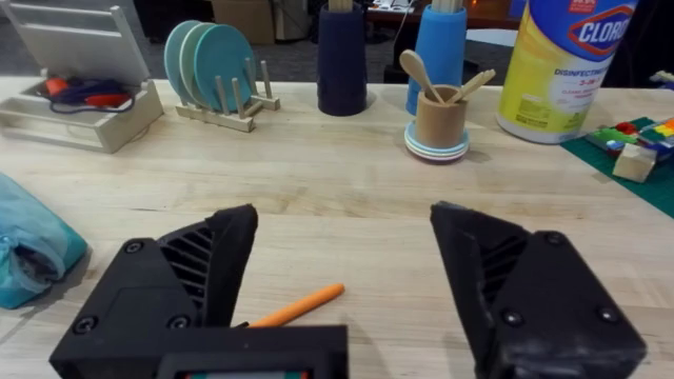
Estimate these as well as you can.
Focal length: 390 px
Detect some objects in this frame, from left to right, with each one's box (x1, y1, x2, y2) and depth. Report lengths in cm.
teal plastic bag: [0, 174, 87, 308]; 30.2 cm
open wooden box: [0, 0, 163, 154]; 50.7 cm
orange marker: [249, 283, 344, 327]; 30.8 cm
dark blue cup: [317, 4, 366, 116]; 52.3 cm
wooden spoon: [399, 49, 444, 104]; 43.1 cm
blue cup: [405, 5, 468, 115]; 49.5 cm
wooden cup: [415, 85, 468, 148]; 44.2 cm
disinfecting wipes container: [497, 0, 637, 143]; 42.1 cm

